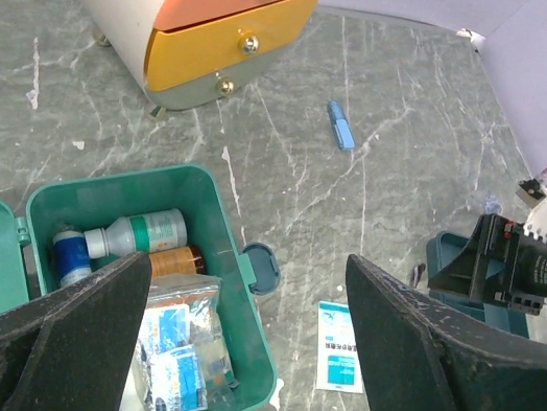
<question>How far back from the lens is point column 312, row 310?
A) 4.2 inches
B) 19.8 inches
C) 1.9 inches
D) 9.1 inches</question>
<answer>B</answer>
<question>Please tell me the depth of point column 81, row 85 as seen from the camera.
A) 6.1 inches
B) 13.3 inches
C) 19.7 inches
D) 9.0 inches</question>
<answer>C</answer>
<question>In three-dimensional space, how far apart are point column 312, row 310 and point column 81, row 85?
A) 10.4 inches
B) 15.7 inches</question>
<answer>B</answer>
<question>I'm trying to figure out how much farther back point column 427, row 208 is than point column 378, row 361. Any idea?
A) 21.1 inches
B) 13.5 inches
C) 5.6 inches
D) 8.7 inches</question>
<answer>A</answer>
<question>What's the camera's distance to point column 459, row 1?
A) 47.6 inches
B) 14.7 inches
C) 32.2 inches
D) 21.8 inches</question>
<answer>C</answer>
